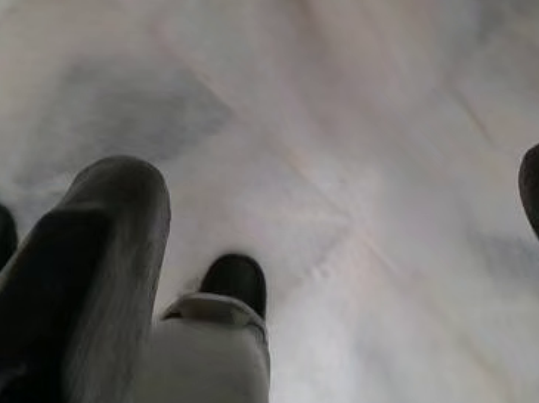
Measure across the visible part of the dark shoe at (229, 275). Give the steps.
True size ≈ 6.3 cm
Edge pixels: (210, 267), (265, 292)
Size in pixels = √((265 − 210)² + (292 − 267)²) = 60 px
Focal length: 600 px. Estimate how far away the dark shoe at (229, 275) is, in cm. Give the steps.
Distance = focal length × true size / size in pixels = 600 × 6.3 / 60 = 63.0 cm
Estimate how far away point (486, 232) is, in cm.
66.7
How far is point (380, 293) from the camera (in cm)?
65.4
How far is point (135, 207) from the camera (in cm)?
8.5
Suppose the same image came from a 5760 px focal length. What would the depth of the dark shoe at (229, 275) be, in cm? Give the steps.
Distance = focal length × true size / size in pixels = 5760 × 6.3 / 60 = 604.8 cm
